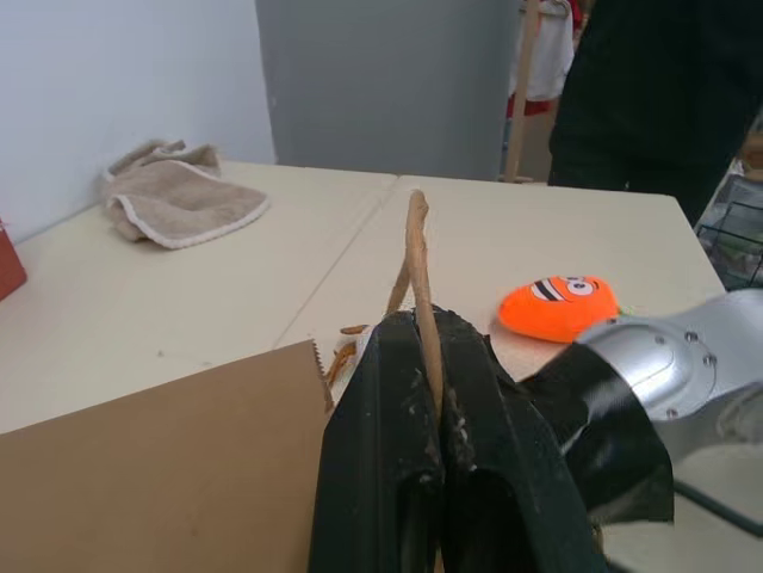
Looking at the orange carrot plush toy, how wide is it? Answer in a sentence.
To grasp the orange carrot plush toy, the gripper must open about 5.0 cm.
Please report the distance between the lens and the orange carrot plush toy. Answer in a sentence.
The camera is separated from the orange carrot plush toy by 34.9 cm.
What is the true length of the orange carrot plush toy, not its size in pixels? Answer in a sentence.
The object referred to as the orange carrot plush toy is roughly 8.6 cm long.
